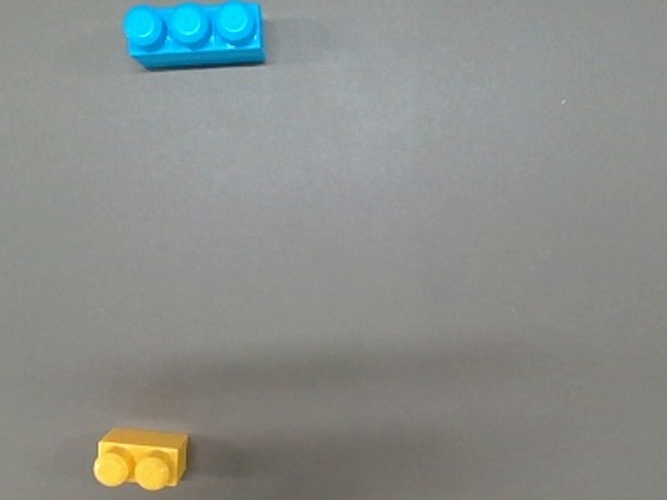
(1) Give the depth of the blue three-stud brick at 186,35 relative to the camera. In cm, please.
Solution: 46.0 centimeters
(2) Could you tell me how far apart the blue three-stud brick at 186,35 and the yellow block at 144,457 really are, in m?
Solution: 0.305 meters
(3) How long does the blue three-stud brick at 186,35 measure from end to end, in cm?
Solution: 9.2 centimeters
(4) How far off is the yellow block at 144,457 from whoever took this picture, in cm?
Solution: 51.6 centimeters
